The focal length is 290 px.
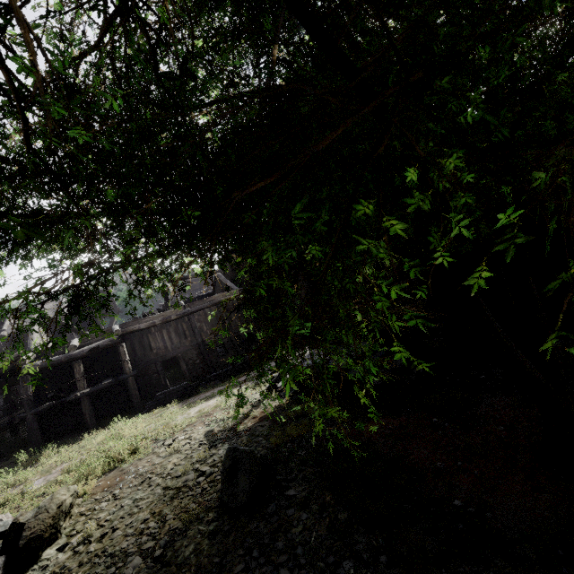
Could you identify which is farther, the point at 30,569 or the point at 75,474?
the point at 75,474

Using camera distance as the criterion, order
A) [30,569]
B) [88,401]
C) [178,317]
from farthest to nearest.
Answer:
[178,317] > [88,401] > [30,569]

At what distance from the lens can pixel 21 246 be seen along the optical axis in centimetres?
257

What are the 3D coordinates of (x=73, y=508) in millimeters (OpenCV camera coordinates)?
(-5238, 5435, 7027)

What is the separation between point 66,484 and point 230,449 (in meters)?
6.80

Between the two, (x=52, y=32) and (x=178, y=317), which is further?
(x=178, y=317)

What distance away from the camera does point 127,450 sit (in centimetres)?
1066

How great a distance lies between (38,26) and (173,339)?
21.5m

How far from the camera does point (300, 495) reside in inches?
214

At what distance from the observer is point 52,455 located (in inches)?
494

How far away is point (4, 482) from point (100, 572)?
28.4ft

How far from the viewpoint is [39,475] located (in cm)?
1038

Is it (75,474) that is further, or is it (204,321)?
(204,321)

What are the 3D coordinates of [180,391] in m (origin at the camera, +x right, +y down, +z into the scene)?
(-6.25, 6.14, 16.88)

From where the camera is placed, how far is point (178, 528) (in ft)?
18.1

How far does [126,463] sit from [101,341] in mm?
9638

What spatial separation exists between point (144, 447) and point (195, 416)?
2492mm

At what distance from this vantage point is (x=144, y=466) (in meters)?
8.69

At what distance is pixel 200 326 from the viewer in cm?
2175

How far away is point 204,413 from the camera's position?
1238 centimetres

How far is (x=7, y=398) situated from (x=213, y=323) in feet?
46.3

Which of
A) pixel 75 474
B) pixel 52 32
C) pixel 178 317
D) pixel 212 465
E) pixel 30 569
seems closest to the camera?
pixel 52 32

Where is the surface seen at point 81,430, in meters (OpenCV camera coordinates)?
(-11.78, 8.24, 16.42)
